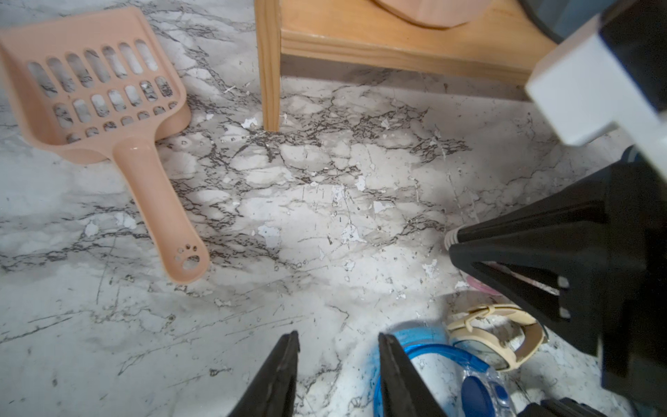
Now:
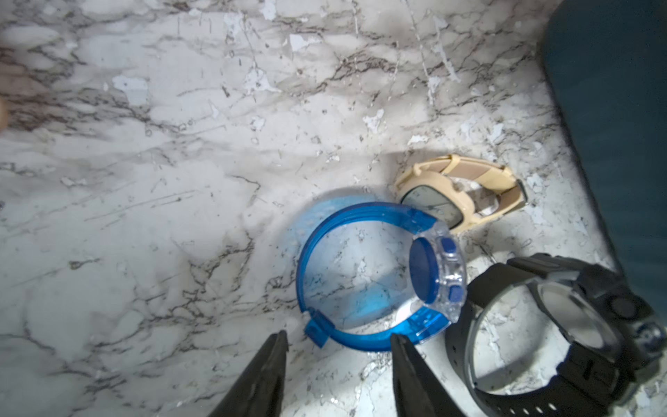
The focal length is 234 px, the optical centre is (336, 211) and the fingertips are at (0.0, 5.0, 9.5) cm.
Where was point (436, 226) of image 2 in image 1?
[489, 372]
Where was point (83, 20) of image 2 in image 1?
[245, 187]
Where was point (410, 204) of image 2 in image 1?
[464, 347]
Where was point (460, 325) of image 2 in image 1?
out of view
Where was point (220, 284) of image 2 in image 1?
[314, 400]
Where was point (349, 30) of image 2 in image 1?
[412, 199]
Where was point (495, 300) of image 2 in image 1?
out of view
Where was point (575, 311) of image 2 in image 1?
out of view
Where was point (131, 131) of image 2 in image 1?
[265, 266]
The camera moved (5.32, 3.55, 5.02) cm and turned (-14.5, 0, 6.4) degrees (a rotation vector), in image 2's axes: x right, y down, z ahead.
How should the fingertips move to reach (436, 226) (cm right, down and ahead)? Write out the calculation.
Match in image 1: (489, 372)
Lens distortion: small, but non-square pixels can throw off triangulation
Estimated depth ≈ 10.8 cm
Right of the camera = (x − centre x) × depth ÷ focal length = (436 − 336) × 10.8 ÷ 234 = 4.6 cm
Down from the camera = (y − centre y) × depth ÷ focal length = (226 − 211) × 10.8 ÷ 234 = 0.7 cm
Offset = (right, down, depth) − fingertips = (4.6, 0.7, 10.8) − (0.0, 5.0, 9.5) = (4.6, -4.3, 1.3) cm
Would closing now pinch that exact spot? no
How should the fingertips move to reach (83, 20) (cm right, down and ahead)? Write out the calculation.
Match in image 1: (245, 187)
Lens distortion: small
With the camera's turn undone = (245, 187) rotated by (14.5, 0, -6.4) degrees = (234, 136)
Parallax in x = 234 − 83 = 151 px
Pixels from centre = 234 − 336 = -102 px
Depth = (focal length × move right − pixels from centre × move ahead) ÷ parallax = (234 × 5.32 − (-102) × 5.02) ÷ 151 = (1244.88 − (-512.04)) ÷ 151 = 1756.92 ÷ 151 = 11.6 cm
Right of the camera ≈ -12.6 cm
Down from the camera ≈ -8.9 cm
Offset = (right, down, depth) − fingertips = (-12.6, -8.9, 11.6) − (0.0, 5.0, 9.5) = (-12.6, -13.9, 2.1) cm
Would closing now pinch that exact spot? no
